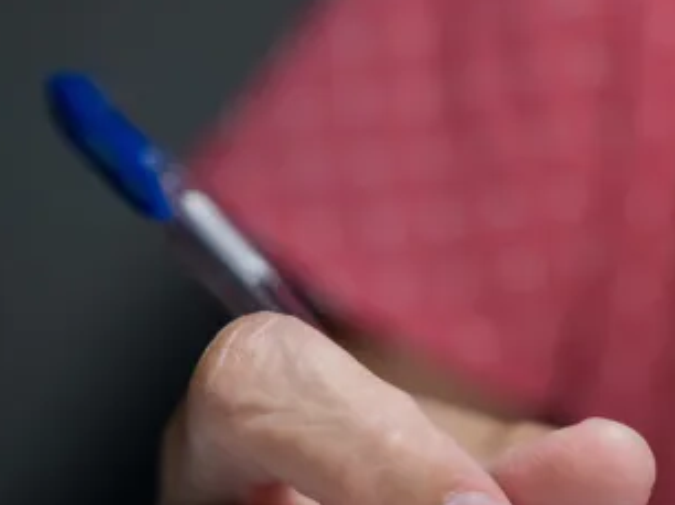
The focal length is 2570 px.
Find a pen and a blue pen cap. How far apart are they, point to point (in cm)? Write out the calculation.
Pen: at (268, 289), depth ≈ 35.0 cm
Blue pen cap: at (111, 142), depth ≈ 36.5 cm
Gap across the image ≈ 3.3 cm
Depth gap = 36.5 - 35.0 = 1.5 cm
Total distance = √(gap across the image² + depth gap²) = √(3.3² + 1.5²) = 3.6 cm
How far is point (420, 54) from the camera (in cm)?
45.1
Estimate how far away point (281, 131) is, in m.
0.440
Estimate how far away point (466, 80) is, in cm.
45.1
